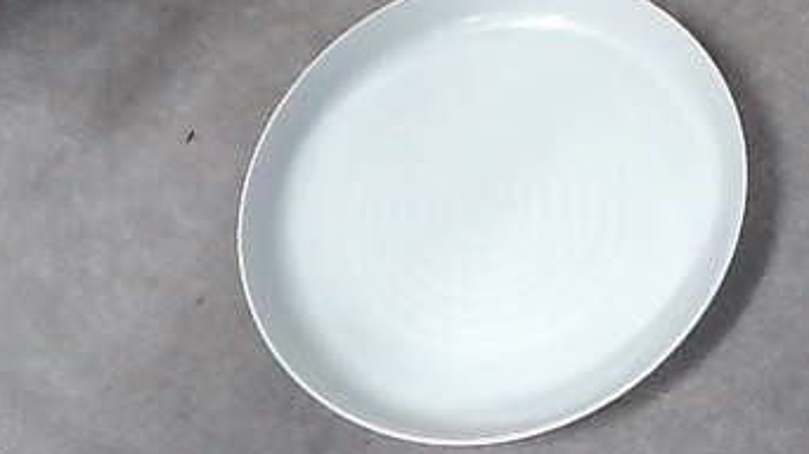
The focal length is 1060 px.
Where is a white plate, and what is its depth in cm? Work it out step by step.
Position in the image: (493, 199)
Opposite edges: (259, 323), (727, 89)
Size in pixels = √((727 - 259)² + (323 - 89)²) = 523 px
Physical size ≈ 18.5 cm
Depth = focal length × physical size / size in pixels = 1060 × 18.5 / 523 = 37.5 cm
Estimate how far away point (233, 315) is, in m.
0.41
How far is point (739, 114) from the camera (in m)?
0.38
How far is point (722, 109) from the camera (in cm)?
36.5
